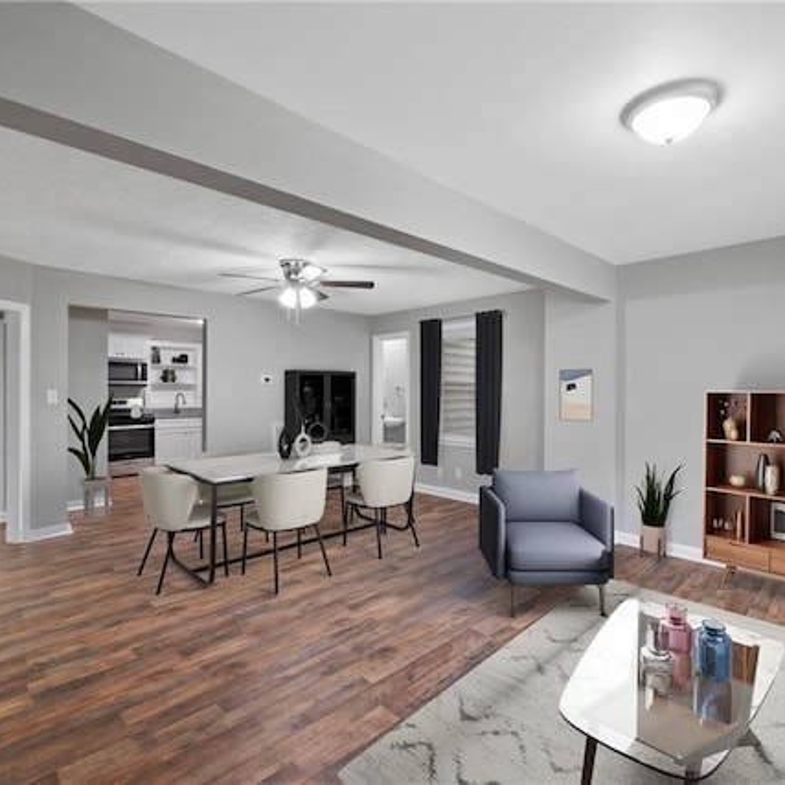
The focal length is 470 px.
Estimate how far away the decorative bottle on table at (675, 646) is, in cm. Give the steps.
Edges: (677, 605), (677, 688)
Physical size ~ 33.1 cm
Size in the image = 688 - 605 = 83 px
Depth = focal length * physical size / size in the image = 470 * 33.1 / 83 = 187.4 cm
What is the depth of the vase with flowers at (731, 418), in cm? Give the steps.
Edges: (730, 396), (730, 441)
Physical size ~ 34.7 cm
Size in the image = 441 - 396 = 45 px
Depth = focal length * physical size / size in the image = 470 * 34.7 / 45 = 362.4 cm
